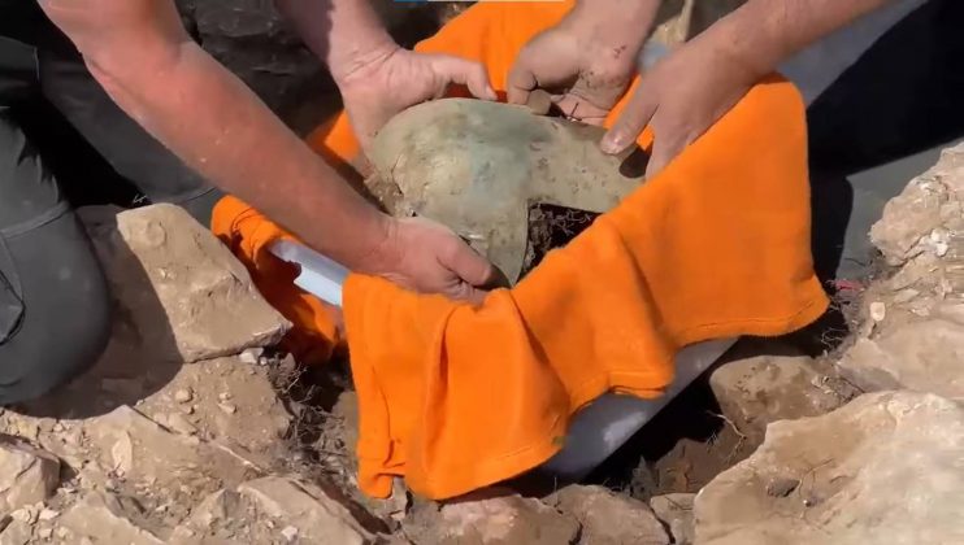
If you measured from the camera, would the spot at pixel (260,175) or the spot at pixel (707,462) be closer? The spot at pixel (260,175).
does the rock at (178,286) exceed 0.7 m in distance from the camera Yep.
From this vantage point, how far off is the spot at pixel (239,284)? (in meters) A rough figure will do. 1.7 m.
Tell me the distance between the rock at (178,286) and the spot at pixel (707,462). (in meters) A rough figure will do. 0.5 m.
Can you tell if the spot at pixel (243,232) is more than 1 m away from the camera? Yep.
